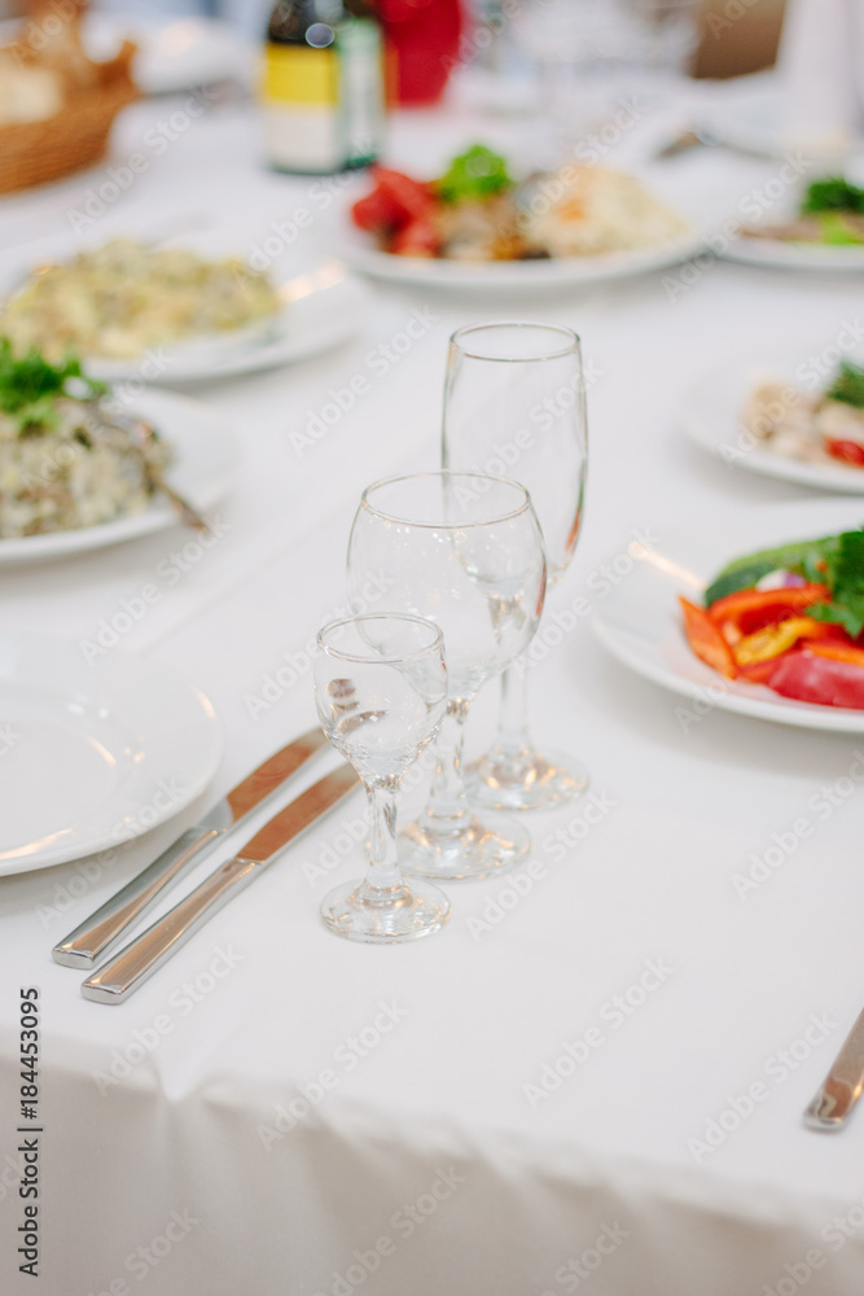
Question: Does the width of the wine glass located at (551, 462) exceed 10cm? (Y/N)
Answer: N

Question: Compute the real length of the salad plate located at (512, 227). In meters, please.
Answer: Roughly 0.250m at its longest.

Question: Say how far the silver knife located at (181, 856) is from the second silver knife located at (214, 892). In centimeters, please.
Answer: 2.4cm or so.

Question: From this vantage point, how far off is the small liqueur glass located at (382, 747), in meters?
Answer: Roughly 0.715m from the viewpoint.

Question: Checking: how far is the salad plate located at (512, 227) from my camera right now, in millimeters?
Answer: Depth: 1522mm.

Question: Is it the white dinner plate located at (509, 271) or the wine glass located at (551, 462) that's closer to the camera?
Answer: The wine glass.

